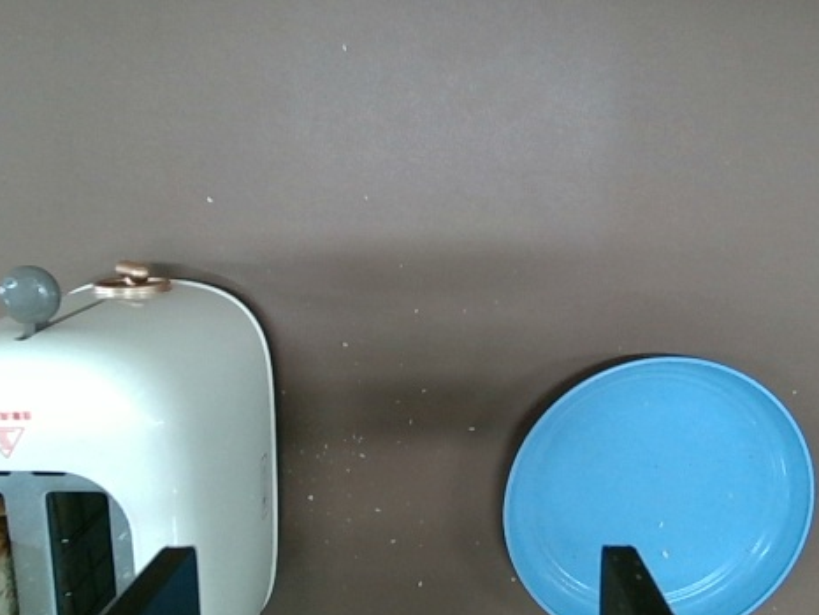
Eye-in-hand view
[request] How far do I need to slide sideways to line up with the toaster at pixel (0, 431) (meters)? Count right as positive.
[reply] -0.161
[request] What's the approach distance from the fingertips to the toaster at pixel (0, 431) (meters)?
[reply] 0.097
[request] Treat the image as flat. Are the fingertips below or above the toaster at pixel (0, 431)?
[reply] below
